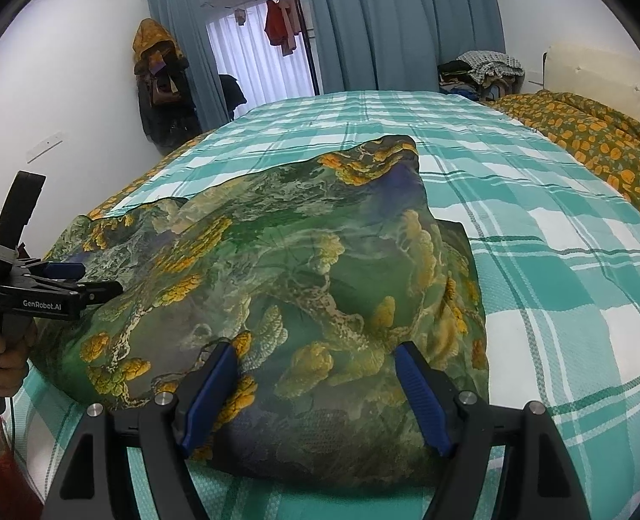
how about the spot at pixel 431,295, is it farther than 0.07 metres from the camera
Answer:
yes
